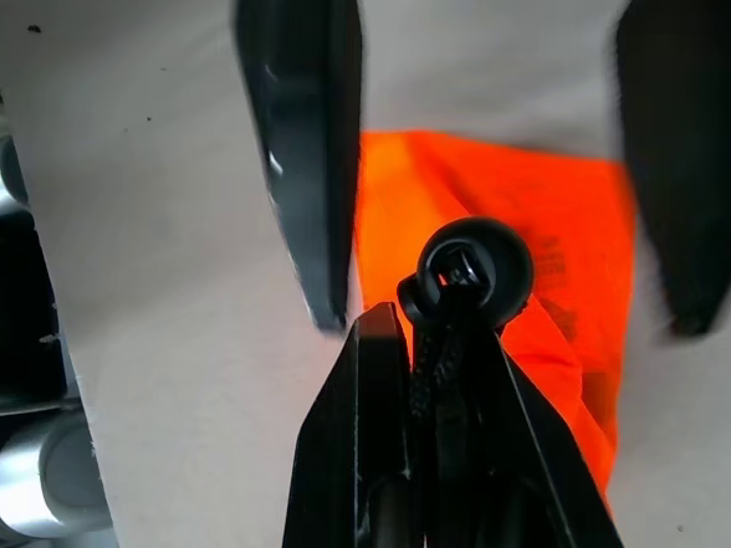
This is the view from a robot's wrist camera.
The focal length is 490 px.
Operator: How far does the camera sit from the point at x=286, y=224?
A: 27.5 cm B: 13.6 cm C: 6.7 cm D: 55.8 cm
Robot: C
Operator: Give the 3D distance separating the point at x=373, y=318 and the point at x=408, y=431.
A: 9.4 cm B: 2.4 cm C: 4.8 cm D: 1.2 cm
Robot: B
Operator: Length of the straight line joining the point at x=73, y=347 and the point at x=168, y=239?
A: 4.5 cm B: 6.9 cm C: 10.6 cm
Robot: B
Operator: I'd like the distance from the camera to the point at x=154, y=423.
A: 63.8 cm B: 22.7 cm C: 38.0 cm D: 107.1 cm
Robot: B
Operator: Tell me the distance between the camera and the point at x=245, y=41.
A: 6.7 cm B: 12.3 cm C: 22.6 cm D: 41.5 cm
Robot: A
